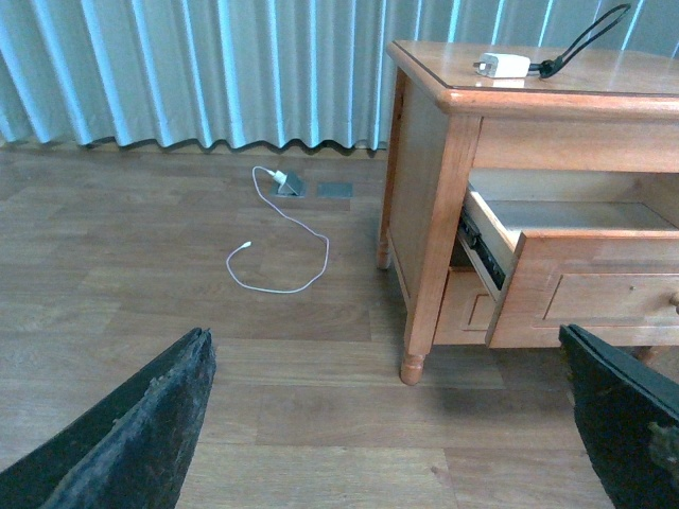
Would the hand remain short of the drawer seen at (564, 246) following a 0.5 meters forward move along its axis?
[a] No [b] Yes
a
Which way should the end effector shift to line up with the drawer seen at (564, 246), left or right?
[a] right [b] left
a
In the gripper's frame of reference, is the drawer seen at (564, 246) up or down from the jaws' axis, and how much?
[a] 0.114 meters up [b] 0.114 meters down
b
